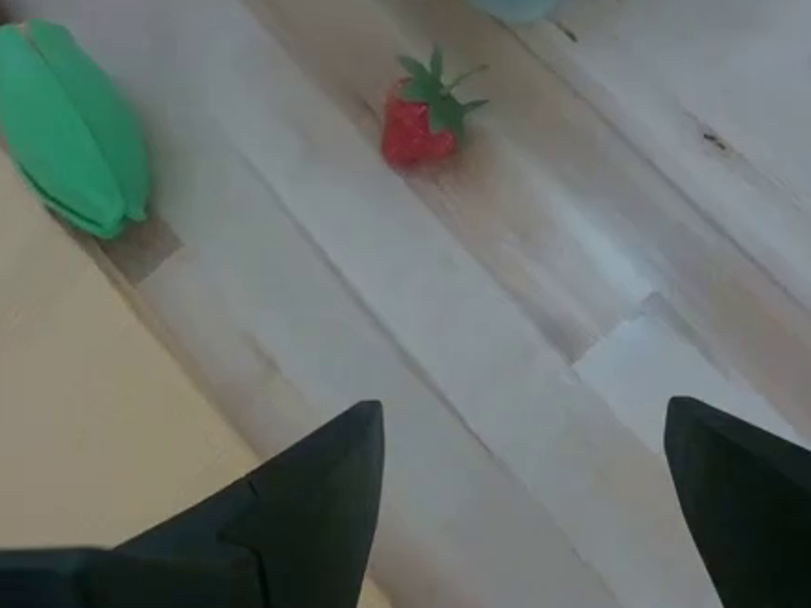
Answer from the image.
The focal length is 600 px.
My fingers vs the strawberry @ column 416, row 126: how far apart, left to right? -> It's 3.1 centimeters to the left.
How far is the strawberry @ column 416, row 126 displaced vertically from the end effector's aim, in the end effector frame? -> 4.4 centimeters up relative to the gripper axis.
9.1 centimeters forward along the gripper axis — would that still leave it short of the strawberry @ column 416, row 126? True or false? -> True.
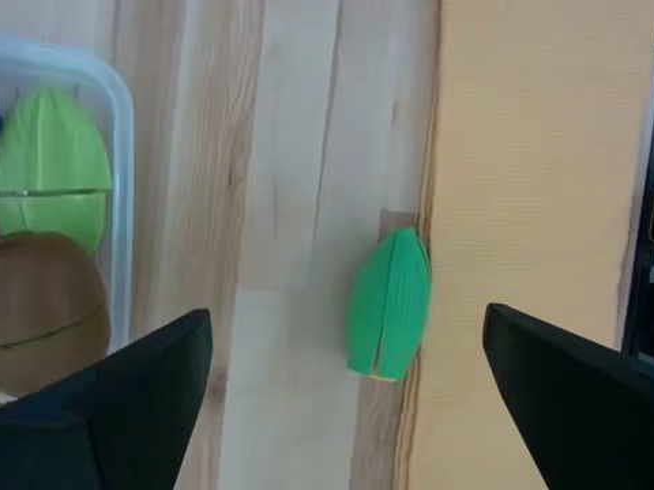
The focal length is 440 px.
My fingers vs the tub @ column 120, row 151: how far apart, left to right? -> It's 9.0 centimeters to the left.
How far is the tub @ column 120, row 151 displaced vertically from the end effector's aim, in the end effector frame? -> 3.0 centimeters up relative to the gripper axis.
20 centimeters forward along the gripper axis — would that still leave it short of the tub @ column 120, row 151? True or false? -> False.
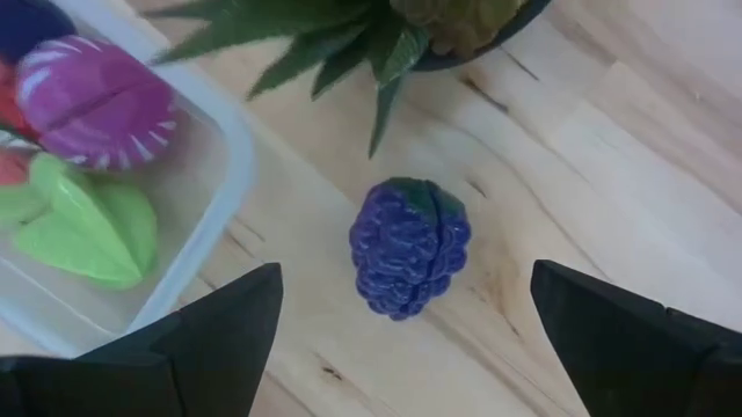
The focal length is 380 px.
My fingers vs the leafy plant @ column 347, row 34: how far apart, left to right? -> It's 1.8 centimeters to the left.
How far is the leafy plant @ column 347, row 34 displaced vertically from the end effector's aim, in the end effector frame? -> 6.5 centimeters up relative to the gripper axis.
